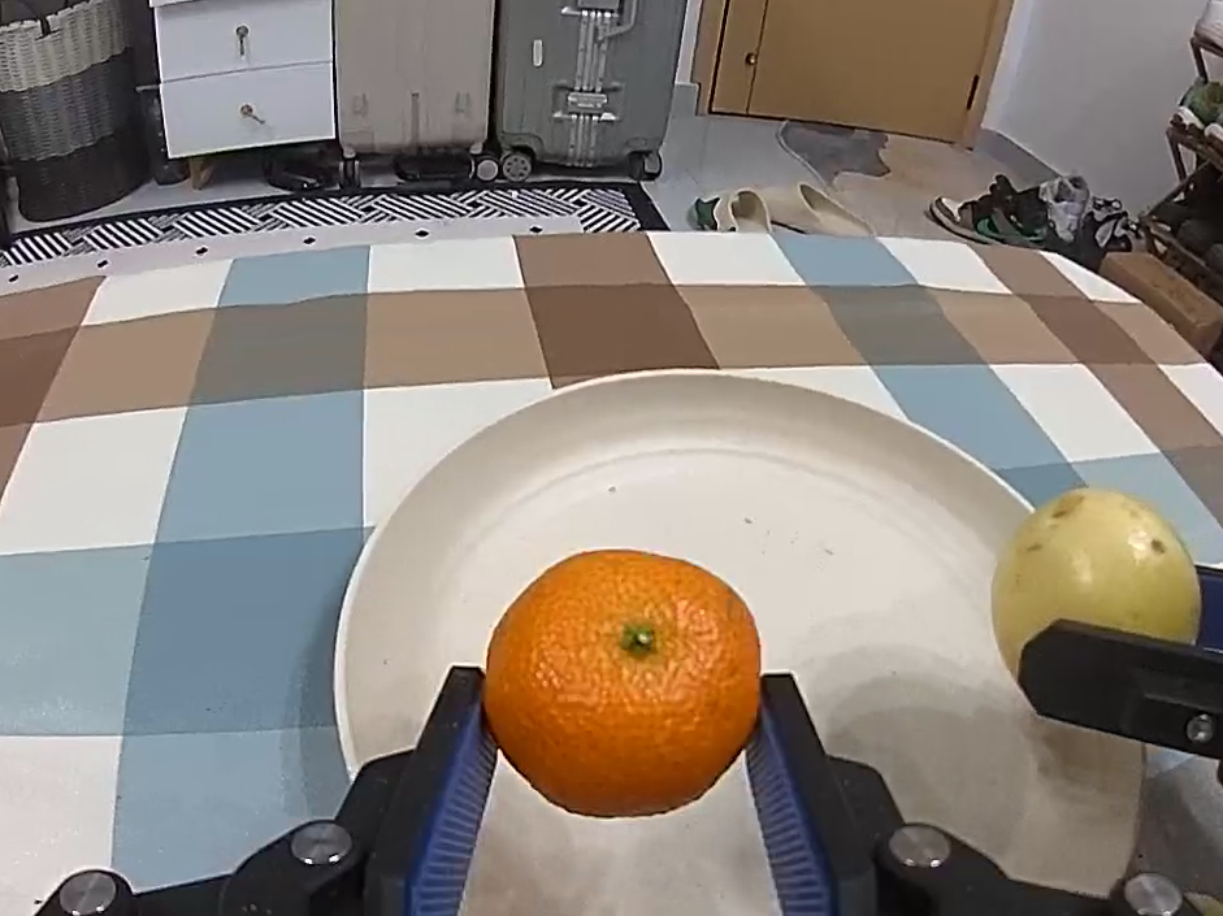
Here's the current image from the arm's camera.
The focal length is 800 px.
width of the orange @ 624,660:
1.5in.
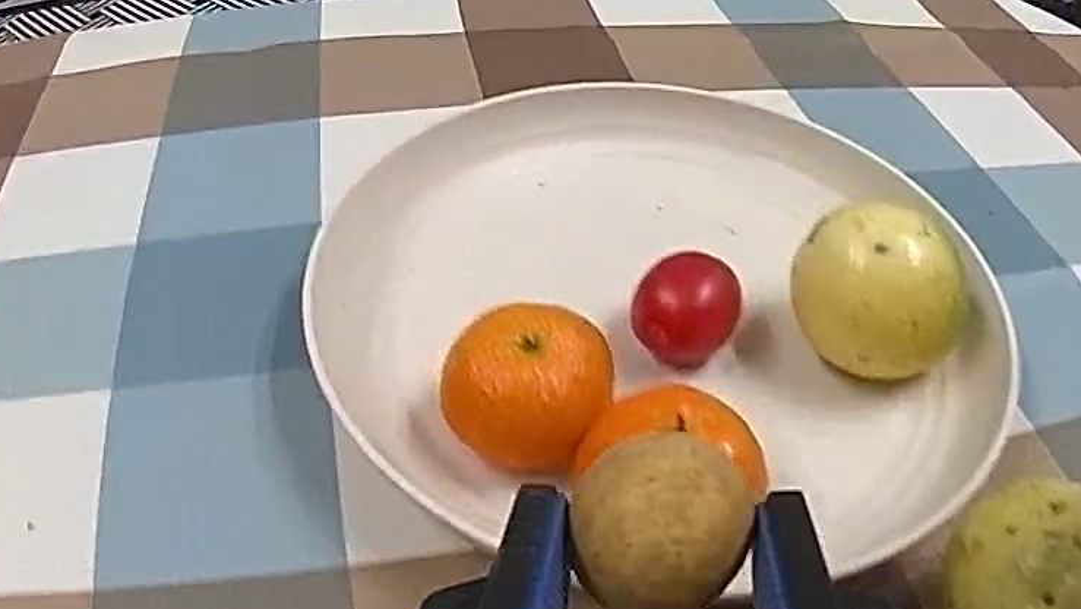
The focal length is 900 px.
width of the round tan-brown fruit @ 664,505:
1.0in.
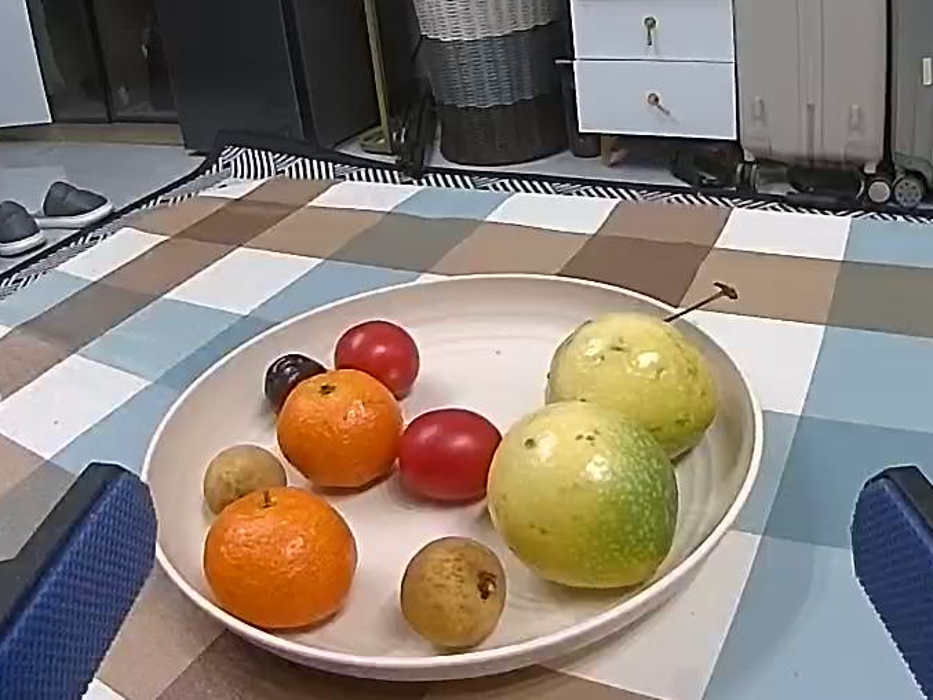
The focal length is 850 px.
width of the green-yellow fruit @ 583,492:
1.9in.
